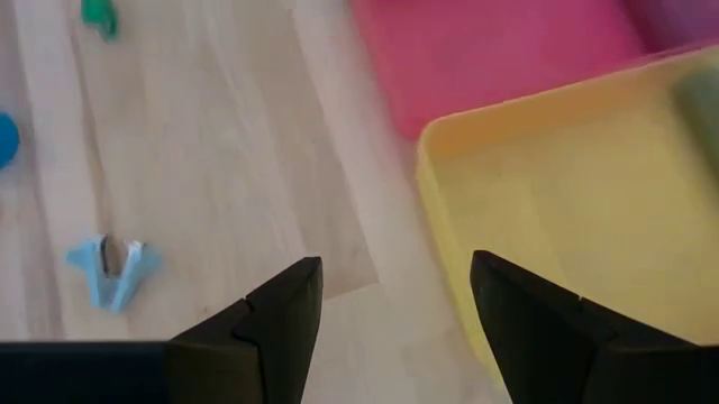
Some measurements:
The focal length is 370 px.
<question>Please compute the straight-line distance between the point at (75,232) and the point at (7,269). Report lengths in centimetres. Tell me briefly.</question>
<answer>The point at (75,232) and the point at (7,269) sit about 5.4 centimetres from each other.</answer>
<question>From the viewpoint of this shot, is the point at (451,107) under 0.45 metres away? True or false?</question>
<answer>True.</answer>
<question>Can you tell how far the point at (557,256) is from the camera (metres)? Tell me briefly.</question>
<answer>The point at (557,256) is at a depth of 0.286 metres.</answer>
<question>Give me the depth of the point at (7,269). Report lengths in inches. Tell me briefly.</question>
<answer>In camera coordinates, the point at (7,269) has a depth of 10.8 inches.</answer>
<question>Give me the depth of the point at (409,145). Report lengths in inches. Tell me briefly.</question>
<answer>The camera is separated from the point at (409,145) by 12.0 inches.</answer>
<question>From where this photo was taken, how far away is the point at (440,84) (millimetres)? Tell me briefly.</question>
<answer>The point at (440,84) has a depth from the camera of 317 millimetres.</answer>
